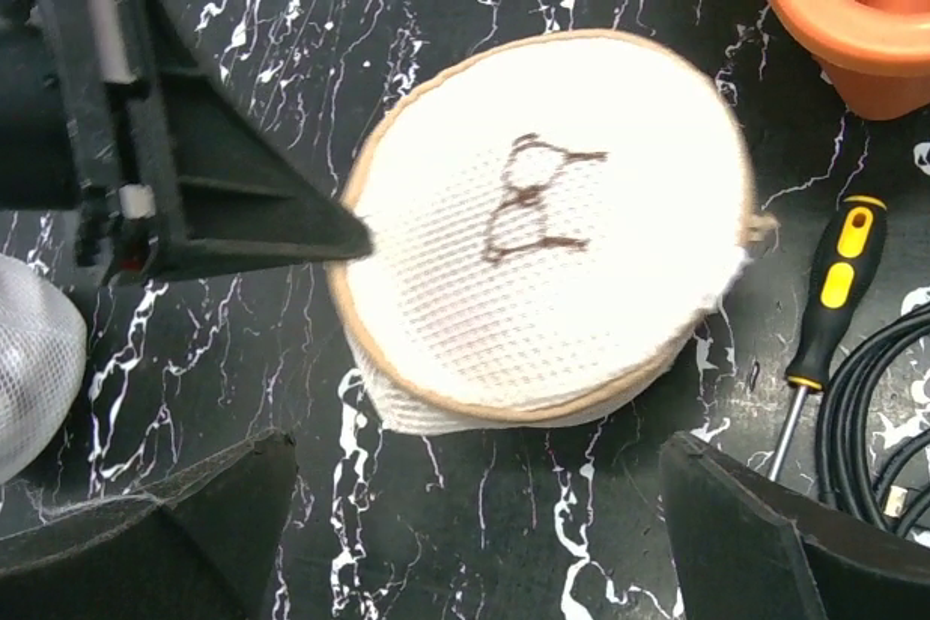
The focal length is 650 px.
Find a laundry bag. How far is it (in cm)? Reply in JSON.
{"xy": [547, 191], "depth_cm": 23.0}
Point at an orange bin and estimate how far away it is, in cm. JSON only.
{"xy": [902, 51], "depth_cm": 19.9}
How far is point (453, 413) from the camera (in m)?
0.242
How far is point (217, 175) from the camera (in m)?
0.224
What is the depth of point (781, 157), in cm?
31.3
